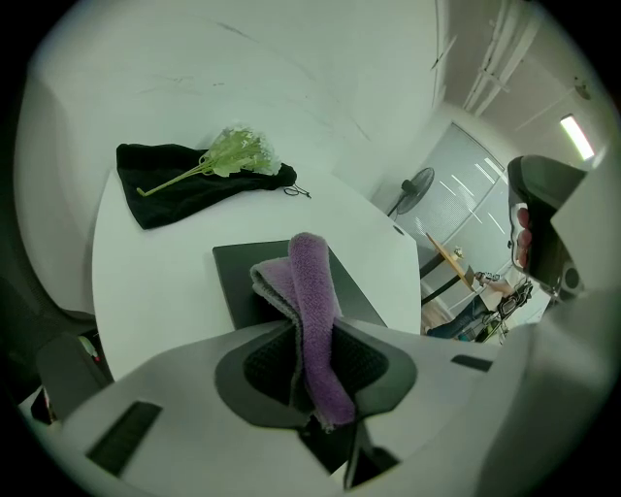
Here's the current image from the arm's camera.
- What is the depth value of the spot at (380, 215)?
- 0.632 m.
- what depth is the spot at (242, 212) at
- 0.206 m.
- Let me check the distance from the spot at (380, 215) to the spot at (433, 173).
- 1.694 m.
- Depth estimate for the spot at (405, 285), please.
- 0.277 m.
